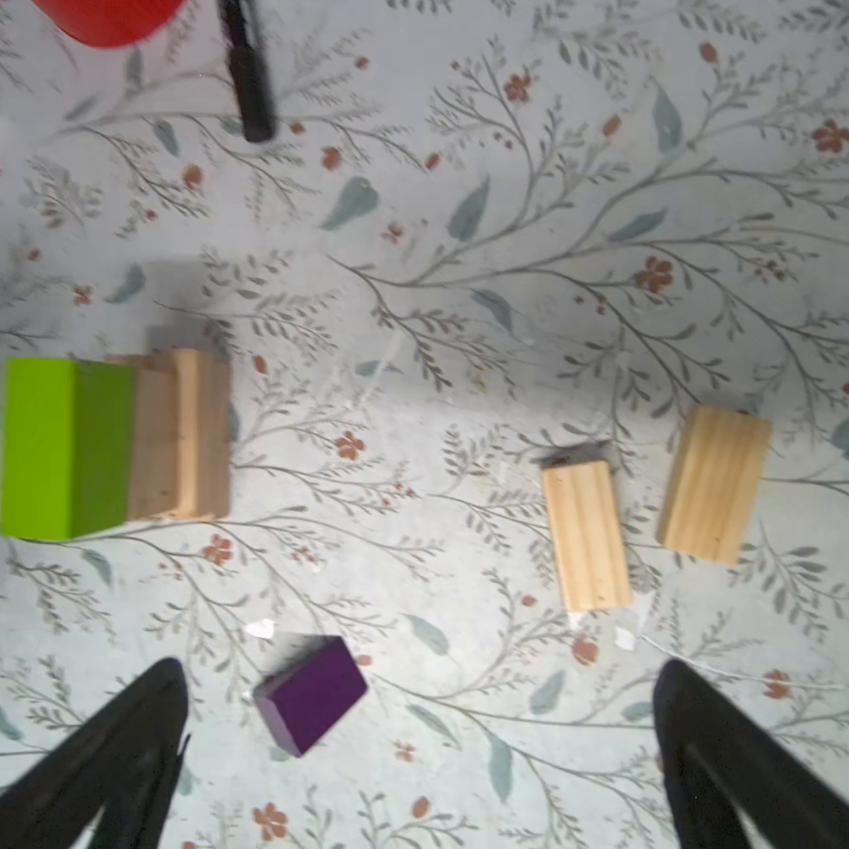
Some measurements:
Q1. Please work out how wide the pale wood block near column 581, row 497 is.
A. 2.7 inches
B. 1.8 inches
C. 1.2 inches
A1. C

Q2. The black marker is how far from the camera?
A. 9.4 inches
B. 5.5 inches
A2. A

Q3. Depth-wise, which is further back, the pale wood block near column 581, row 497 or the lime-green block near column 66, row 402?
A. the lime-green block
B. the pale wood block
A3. B

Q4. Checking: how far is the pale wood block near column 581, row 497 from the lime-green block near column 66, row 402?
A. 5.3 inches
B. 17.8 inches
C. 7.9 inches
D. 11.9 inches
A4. C

